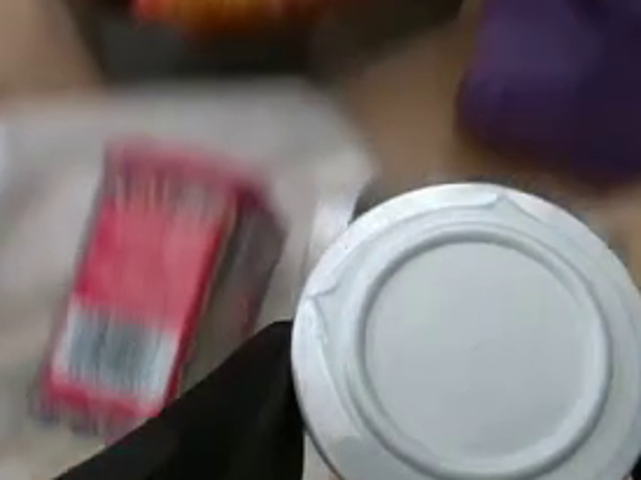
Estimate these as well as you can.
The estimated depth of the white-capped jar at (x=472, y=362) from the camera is 0.086 m.
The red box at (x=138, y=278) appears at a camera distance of 0.199 m.
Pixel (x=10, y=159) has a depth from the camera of 0.238 m.
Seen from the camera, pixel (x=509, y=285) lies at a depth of 0.089 m.
